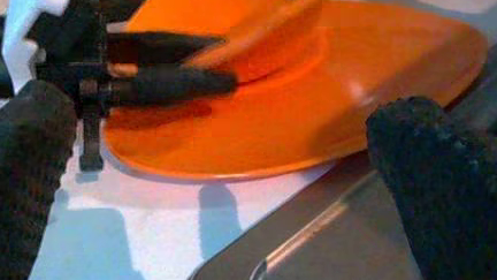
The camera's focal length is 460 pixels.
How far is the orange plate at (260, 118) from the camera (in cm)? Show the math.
True span ~ 19.6 cm
Edge pixels: (155, 172), (453, 21)
Apparent span = sqrt((453 - 155)**2 + (172 - 21)**2) = 334 px
Depth = focal length * true span / apparent span = 460 * 19.6 / 334 = 27.0 cm
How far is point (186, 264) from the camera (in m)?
0.196
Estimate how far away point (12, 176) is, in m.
0.071
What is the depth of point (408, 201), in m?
0.085
